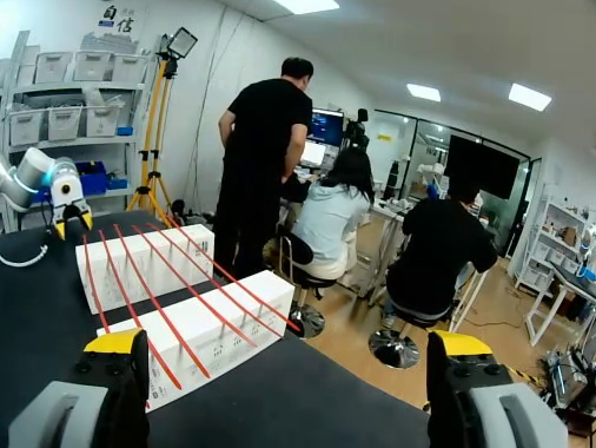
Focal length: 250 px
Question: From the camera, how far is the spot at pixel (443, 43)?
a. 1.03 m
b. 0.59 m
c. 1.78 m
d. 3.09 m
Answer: c. 1.78 m

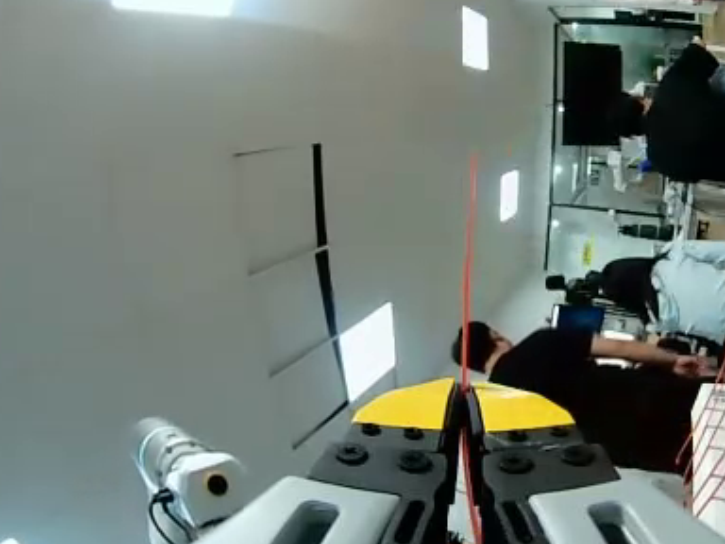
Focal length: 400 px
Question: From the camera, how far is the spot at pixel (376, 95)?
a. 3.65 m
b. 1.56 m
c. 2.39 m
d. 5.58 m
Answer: c. 2.39 m

